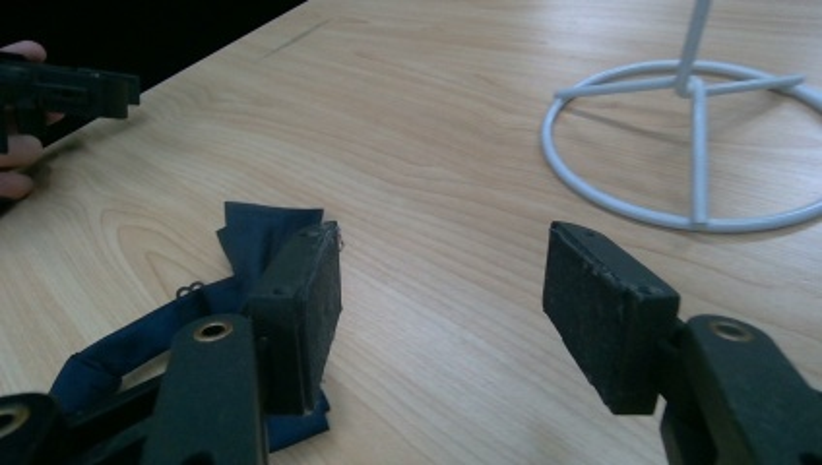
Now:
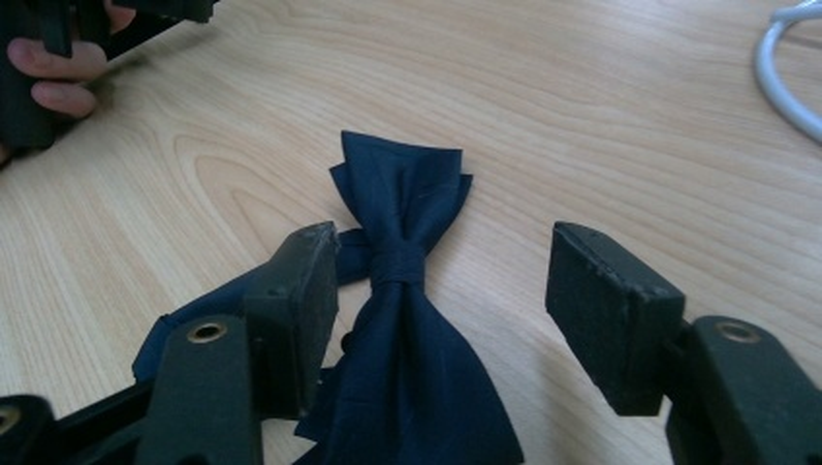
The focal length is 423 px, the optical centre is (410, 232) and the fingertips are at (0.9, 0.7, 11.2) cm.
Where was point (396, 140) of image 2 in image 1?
[269, 205]
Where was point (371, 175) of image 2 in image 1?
[243, 235]
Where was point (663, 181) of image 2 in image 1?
[466, 222]
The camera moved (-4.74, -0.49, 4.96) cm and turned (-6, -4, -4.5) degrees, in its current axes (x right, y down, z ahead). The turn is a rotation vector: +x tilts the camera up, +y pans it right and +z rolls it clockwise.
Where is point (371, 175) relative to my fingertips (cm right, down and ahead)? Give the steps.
In image 1: (243, 235)
Lens distortion: small
With the camera's turn undone = (243, 235) rotated by (6, 4, 4.5) degrees = (277, 179)
Parallax in x = 277 − 371 = -94 px
Pixels from centre = 277 − 410 = -133 px
Depth = (focal length × move right − pixels from centre × move ahead) / parallax = (423 × (-4.74) − (-133) × 4.96) / (-94) = (-2005.02 − (-659.68)) / (-94) = -1345.34 / (-94) = 14.3 cm
Right of the camera = (x − centre x) × depth / focal length = (371 − 410) × 14.3 / 423 = -1.3 cm
Down from the camera = (y − centre y) × depth / focal length = (175 − 232) × 14.3 / 423 = -1.9 cm
Offset = (right, down, depth) − fingertips = (-1.3, -1.9, 14.3) − (0.9, 0.7, 11.2) = (-2.2, -2.6, 3.1) cm
Between the fingers? no
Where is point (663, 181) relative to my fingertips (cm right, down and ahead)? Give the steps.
In image 1: (466, 222)
Lens distortion: small
With the camera's turn undone = (466, 222) rotated by (6, 4, 4.5) degrees = (499, 183)
Parallax in x = 499 − 663 = -164 px
Pixels from centre = 499 − 410 = 89 px
Depth = (focal length × move right − pixels from centre × move ahead) / parallax = (423 × (-4.74) − 89 × 4.96) / (-164) = (-2005.02 − 441.44) / (-164) = -2446.46 / (-164) = 14.9 cm
Right of the camera = (x − centre x) × depth / focal length = (663 − 410) × 14.9 / 423 = 8.9 cm
Down from the camera = (y − centre y) × depth / focal length = (181 − 232) × 14.9 / 423 = -1.8 cm
Offset = (right, down, depth) − fingertips = (8.9, -1.8, 14.9) − (0.9, 0.7, 11.2) = (8.0, -2.5, 3.7) cm
Between the fingers? no
